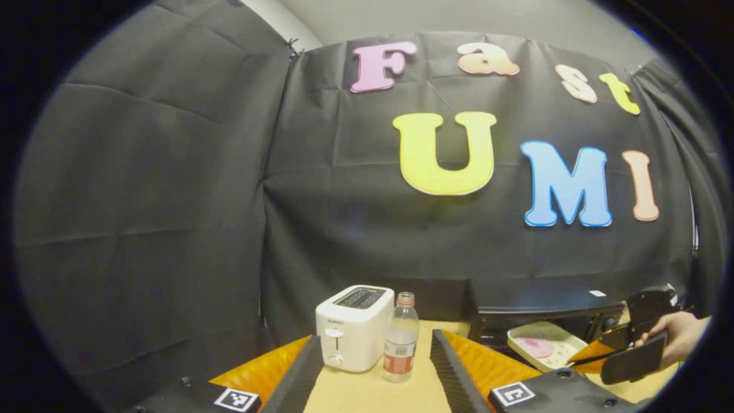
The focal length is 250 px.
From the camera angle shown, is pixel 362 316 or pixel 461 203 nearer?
pixel 362 316

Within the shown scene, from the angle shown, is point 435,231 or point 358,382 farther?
point 435,231

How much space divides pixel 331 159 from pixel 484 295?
0.70 metres

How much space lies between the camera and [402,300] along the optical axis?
0.42 metres

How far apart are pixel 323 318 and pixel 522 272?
61.8 centimetres

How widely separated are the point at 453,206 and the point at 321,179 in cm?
46.6

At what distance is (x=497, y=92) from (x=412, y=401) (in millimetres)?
1083

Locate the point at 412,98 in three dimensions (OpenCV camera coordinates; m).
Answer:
(0.167, -0.465, 0.821)

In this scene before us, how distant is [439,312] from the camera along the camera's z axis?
0.71 metres

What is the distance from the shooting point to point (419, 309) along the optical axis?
730mm

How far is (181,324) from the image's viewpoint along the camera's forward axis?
45.0 cm

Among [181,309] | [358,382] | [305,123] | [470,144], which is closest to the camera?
[358,382]

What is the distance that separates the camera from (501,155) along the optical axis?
697mm

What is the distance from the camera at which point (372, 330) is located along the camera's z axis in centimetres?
44.2

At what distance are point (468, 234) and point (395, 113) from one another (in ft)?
1.79

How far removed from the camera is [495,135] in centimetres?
71.1

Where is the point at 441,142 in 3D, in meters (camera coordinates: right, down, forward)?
(0.250, -0.249, 0.765)

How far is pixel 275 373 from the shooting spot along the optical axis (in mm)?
85

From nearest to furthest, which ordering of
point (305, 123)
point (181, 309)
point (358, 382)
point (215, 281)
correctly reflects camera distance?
point (358, 382)
point (181, 309)
point (215, 281)
point (305, 123)

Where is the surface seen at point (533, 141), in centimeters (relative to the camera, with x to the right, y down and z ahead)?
(56.5, -26.8, 66.2)

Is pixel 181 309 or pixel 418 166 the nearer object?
pixel 181 309

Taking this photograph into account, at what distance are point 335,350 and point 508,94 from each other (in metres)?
1.06

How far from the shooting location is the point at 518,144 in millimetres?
681
